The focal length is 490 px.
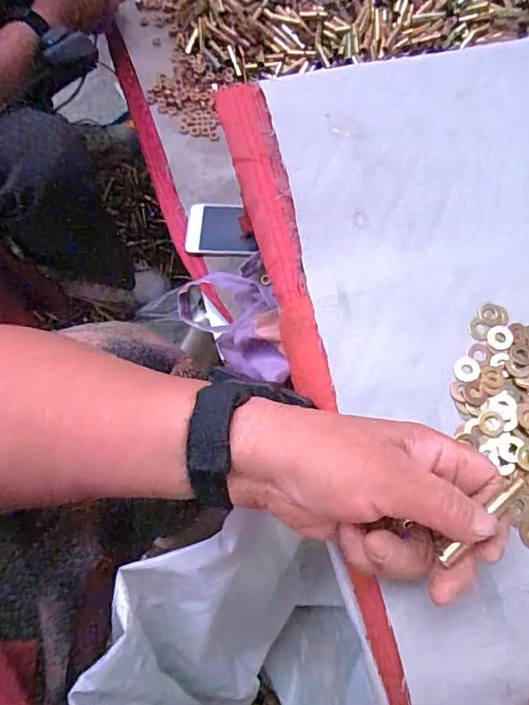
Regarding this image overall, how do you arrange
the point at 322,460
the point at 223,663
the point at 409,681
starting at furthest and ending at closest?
the point at 223,663 > the point at 409,681 > the point at 322,460

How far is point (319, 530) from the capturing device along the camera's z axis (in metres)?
0.253

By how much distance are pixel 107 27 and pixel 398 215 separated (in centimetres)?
60.1

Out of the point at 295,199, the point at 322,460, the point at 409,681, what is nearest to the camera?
the point at 322,460

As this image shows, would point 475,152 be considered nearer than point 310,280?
No

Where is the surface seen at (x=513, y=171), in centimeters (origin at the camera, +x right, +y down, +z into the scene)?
(20.2, -14.6, 36.3)

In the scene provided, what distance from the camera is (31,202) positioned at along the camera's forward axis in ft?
2.293

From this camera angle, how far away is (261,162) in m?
0.378

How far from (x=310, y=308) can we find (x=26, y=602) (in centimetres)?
26.9

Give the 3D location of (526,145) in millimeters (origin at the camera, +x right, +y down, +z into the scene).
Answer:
(221, -174, 375)

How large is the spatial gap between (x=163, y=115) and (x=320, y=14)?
26.6 centimetres

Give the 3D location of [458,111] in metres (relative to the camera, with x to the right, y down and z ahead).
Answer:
(0.164, -0.202, 0.384)

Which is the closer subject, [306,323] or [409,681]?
[409,681]

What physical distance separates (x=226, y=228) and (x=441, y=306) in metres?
0.338

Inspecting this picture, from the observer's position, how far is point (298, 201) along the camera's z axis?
13.87 inches

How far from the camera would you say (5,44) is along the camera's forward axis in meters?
0.635

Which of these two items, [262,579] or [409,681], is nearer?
[409,681]

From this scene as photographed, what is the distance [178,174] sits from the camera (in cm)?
63.1

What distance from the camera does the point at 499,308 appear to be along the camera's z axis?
0.321 metres

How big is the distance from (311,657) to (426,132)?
21.82 inches

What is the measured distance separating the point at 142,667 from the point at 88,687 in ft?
0.110

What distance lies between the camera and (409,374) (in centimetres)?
30.6

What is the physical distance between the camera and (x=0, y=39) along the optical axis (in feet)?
2.059
